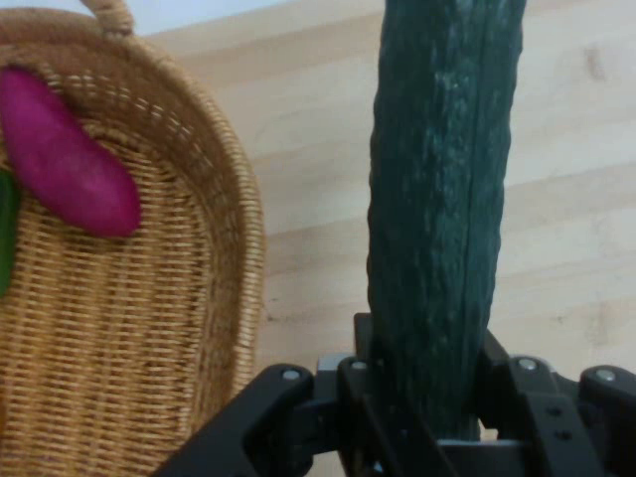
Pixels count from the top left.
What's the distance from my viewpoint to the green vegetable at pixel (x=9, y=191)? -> 34.4 cm
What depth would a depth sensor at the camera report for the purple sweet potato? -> 31.8 cm
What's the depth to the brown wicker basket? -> 35.2 cm
